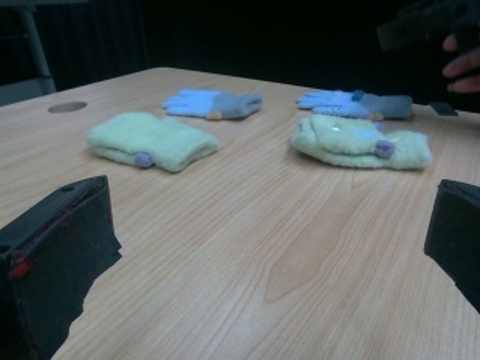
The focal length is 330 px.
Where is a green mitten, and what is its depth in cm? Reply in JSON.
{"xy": [142, 140], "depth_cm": 29.0}
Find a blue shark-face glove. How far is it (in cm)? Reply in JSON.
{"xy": [209, 104], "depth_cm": 40.1}
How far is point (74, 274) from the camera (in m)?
0.076
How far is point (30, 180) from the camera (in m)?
0.271
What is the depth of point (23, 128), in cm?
37.5
